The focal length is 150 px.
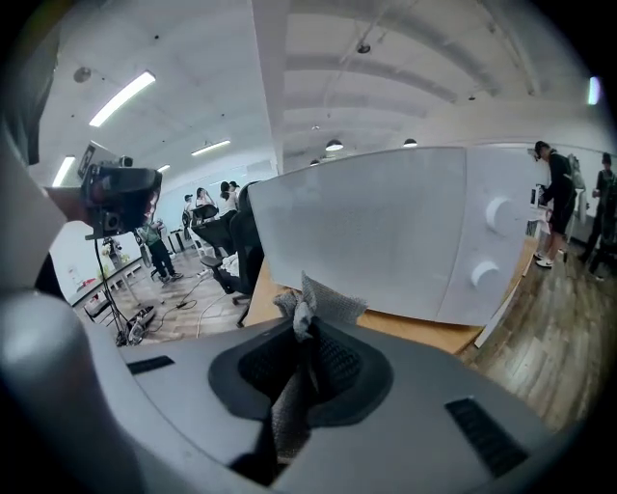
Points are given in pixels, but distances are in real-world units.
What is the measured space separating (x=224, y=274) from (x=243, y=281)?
30.1 centimetres

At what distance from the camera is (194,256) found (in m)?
3.632

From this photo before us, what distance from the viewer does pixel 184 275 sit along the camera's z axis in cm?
248.5

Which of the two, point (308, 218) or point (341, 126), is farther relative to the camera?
point (341, 126)

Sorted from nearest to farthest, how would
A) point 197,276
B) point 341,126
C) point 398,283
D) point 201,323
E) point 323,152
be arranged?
point 398,283, point 201,323, point 197,276, point 341,126, point 323,152

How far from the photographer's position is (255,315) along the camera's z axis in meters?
0.304

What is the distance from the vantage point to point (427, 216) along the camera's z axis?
148 mm

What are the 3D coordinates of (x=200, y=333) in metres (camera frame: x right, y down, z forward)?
(-1.073, 0.869, 1.137)

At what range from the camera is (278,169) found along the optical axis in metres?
5.038

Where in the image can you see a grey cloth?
(311, 308)

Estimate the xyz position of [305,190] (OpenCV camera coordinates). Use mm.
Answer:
(-4, -90, 228)

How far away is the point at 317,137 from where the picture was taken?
5.059m

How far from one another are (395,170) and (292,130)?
5.847 metres

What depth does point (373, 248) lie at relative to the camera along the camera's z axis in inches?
8.02

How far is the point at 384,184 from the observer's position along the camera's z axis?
164mm

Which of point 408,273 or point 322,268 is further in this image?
point 322,268

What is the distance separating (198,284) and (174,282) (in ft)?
2.698

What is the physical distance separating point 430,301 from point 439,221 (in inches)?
4.85
